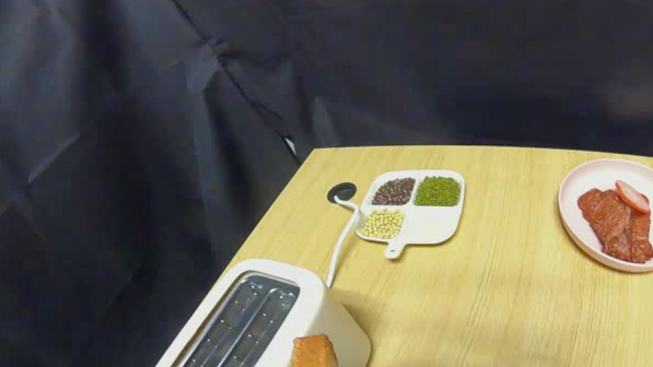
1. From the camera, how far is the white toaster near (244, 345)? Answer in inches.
About 10.1 in.
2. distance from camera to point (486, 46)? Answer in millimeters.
547 mm, roughly.
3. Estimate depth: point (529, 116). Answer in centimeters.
I'd say 59.0 cm.
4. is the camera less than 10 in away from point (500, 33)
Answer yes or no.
no
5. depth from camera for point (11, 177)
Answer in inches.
It's roughly 22.3 in from the lens.
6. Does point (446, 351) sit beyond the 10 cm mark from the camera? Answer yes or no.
yes
